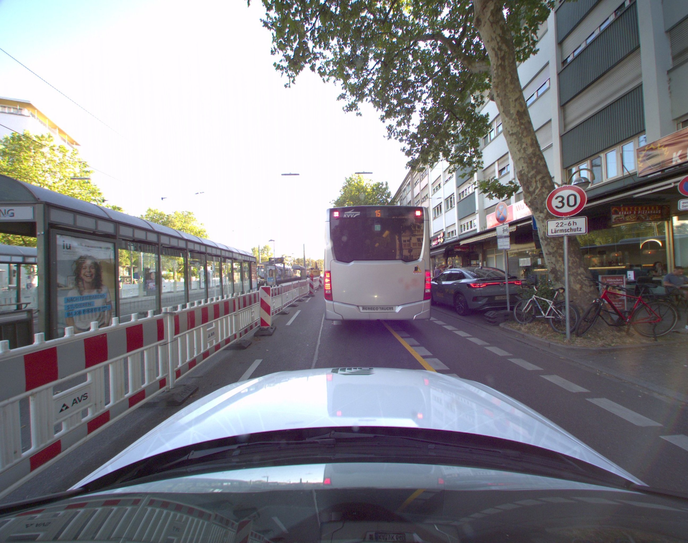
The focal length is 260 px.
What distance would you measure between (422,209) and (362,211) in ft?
4.65

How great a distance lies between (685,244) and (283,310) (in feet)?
43.6

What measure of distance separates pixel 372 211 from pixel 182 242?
20.2 ft

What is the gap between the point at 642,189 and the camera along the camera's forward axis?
6887 mm

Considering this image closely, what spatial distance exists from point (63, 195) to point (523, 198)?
9419 millimetres

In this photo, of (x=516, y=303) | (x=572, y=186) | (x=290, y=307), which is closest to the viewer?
(x=572, y=186)

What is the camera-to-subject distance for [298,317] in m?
8.67

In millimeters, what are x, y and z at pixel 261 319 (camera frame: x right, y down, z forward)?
(-2257, 1257, 6688)

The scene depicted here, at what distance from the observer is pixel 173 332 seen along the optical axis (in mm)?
3256

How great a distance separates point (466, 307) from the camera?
8.32 metres

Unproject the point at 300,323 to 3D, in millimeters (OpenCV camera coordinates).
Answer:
(-1440, 1575, 7601)

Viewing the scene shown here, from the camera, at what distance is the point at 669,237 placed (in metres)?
8.10

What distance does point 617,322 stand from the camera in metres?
4.99

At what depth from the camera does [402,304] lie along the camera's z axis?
5917 millimetres

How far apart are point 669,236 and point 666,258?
690 millimetres

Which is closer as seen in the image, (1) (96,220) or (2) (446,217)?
(1) (96,220)

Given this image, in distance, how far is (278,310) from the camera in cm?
909

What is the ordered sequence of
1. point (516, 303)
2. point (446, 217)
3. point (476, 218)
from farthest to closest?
point (446, 217) > point (476, 218) > point (516, 303)

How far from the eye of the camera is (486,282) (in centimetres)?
791

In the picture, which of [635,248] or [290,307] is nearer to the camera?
[290,307]

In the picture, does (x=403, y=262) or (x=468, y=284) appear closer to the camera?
(x=403, y=262)

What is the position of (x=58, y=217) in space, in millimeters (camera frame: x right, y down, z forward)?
(-4842, -862, 4295)

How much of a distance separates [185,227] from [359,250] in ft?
202
